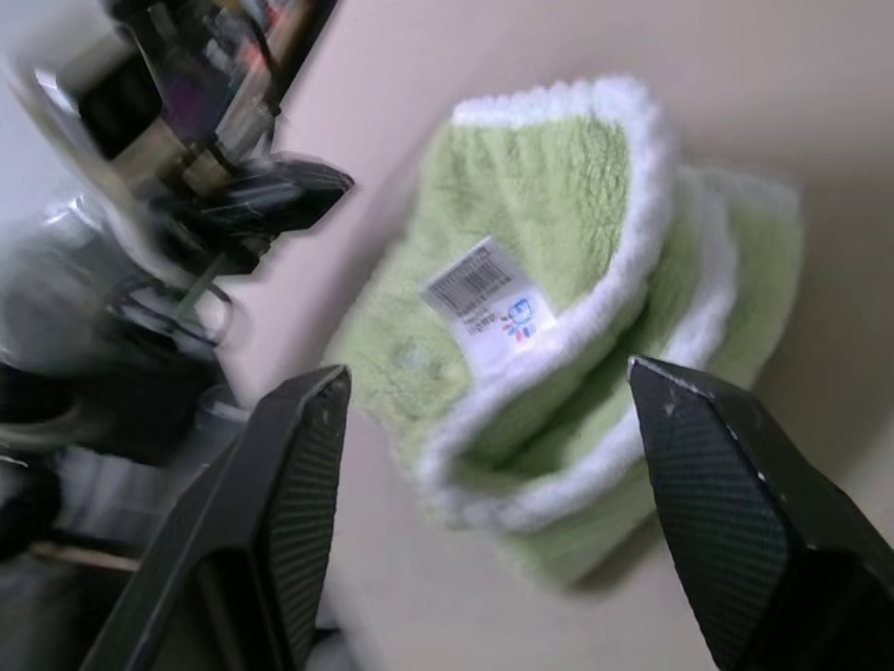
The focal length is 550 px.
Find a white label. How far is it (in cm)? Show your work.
Position in the image: (488, 299)
Endpoints: (454, 333), (527, 277)
Size in pixels = √((527 − 454)² + (333 − 277)²) = 92 px
Physical size ≈ 3.1 cm
Depth = focal length × physical size / size in pixels = 550 × 3.1 / 92 = 18.5 cm
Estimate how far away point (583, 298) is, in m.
0.138
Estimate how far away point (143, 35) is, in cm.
21.4
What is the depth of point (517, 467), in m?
0.145
